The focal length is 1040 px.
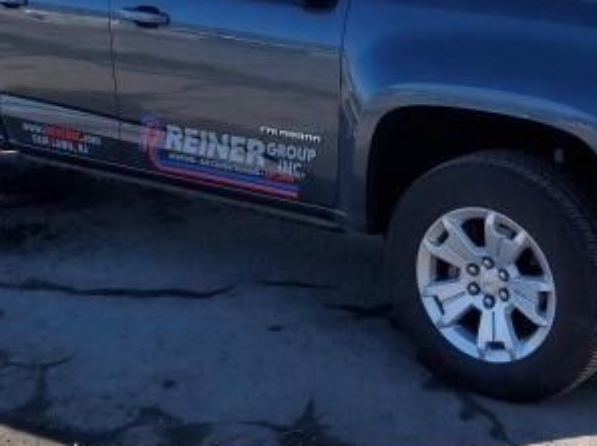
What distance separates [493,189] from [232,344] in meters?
1.33

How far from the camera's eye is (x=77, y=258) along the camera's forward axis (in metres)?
5.31

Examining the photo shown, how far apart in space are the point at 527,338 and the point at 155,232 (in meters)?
2.66

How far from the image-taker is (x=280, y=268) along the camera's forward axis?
511 cm

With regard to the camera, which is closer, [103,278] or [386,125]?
[386,125]

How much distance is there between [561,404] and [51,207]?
3558 mm

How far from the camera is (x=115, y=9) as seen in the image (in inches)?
178

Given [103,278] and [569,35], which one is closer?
[569,35]

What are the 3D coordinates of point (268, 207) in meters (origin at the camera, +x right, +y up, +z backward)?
(-0.12, 0.06, -4.25)

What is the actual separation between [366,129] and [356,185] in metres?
0.24

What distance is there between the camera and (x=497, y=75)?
11.1 ft

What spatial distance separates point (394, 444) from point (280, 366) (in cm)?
71

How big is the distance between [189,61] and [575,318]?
1901 mm

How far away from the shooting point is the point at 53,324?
14.7 ft

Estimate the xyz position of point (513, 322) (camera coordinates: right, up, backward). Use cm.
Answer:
(75, -34, -363)

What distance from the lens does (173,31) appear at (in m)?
4.32

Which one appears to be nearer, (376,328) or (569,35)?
(569,35)

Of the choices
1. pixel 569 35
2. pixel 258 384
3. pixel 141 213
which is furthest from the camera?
pixel 141 213

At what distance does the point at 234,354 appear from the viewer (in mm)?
4126

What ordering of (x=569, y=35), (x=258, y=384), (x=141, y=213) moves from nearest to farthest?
(x=569, y=35) → (x=258, y=384) → (x=141, y=213)

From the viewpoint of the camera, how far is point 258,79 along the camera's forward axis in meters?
4.08

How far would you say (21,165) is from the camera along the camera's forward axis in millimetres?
7349

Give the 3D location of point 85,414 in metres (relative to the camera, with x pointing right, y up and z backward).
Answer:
(-0.73, -0.66, -3.70)
